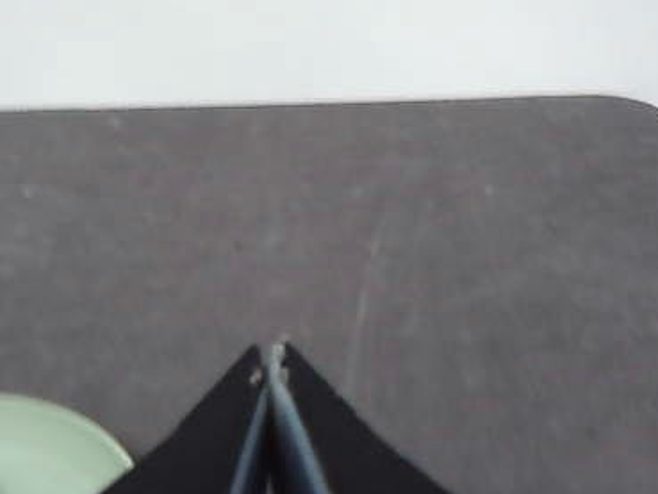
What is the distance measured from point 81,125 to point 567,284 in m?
0.465

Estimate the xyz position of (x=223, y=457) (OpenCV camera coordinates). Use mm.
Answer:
(-12, 24, 92)

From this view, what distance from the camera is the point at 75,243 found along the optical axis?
541 mm

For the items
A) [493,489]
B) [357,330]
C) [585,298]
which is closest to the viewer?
[493,489]

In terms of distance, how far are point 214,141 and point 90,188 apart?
0.129m

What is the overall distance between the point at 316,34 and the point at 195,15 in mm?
115

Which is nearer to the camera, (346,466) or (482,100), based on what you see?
(346,466)

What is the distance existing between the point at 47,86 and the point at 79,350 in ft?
1.358

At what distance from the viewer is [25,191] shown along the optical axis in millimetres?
611

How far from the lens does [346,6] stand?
73.8cm

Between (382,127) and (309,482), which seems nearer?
(309,482)

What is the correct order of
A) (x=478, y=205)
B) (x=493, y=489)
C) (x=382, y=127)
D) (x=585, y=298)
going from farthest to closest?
(x=382, y=127) → (x=478, y=205) → (x=585, y=298) → (x=493, y=489)

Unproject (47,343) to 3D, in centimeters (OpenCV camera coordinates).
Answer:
(-15.8, 5.4, 44.4)

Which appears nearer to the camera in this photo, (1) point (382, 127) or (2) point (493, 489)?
(2) point (493, 489)

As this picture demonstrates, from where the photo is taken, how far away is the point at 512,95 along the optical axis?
793mm

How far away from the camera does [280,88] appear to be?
77.6 cm

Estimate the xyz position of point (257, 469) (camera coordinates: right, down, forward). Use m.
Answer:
(-0.010, 0.030, 0.109)

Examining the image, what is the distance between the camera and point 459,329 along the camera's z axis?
1.508 ft

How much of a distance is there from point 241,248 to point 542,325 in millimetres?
197

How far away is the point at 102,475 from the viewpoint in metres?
0.338

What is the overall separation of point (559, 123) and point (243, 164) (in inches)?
11.50

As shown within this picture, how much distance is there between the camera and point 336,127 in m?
0.732

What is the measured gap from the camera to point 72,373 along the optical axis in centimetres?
42.3
